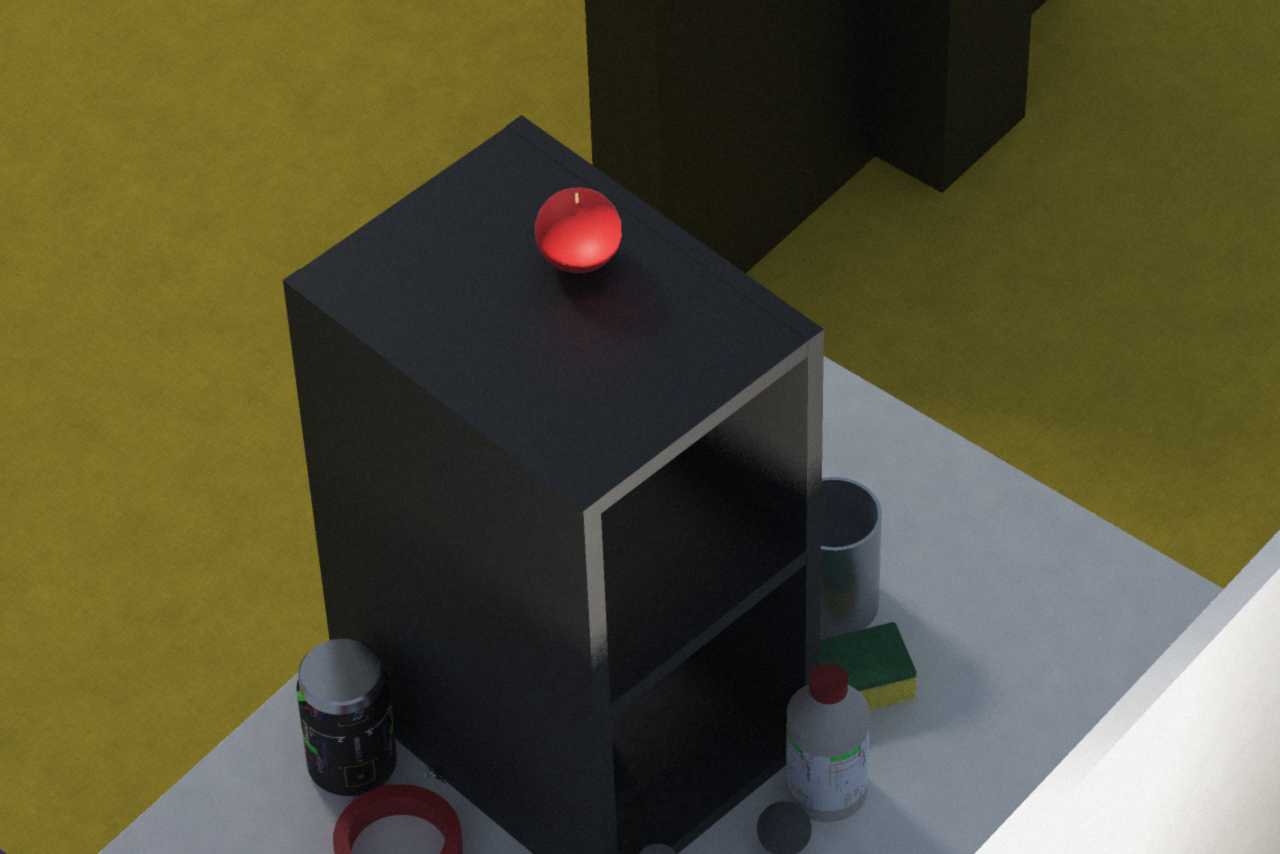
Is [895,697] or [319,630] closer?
[895,697]

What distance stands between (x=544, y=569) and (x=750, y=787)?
1.340ft

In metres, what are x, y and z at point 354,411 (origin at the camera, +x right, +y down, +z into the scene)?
(-0.209, -0.011, 3.030)

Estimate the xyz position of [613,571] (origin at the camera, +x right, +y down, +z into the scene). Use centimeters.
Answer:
(-2.0, 10.9, 311.0)

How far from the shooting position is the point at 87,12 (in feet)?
16.09

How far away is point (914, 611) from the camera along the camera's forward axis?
11.142 feet

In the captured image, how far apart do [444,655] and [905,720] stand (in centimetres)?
40.3

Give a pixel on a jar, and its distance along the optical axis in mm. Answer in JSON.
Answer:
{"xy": [346, 717], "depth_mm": 3207}

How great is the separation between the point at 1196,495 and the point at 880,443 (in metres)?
0.93

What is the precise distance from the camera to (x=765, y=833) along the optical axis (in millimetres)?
3212

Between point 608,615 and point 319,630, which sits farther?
point 319,630

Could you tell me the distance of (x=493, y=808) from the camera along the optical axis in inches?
128.03

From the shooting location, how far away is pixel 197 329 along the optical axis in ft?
14.95

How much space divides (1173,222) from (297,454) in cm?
101.8

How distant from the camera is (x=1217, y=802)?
307.1 cm

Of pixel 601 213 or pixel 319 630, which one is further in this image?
pixel 319 630

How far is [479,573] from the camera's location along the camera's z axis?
9.928ft

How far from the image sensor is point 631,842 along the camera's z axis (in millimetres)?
3230
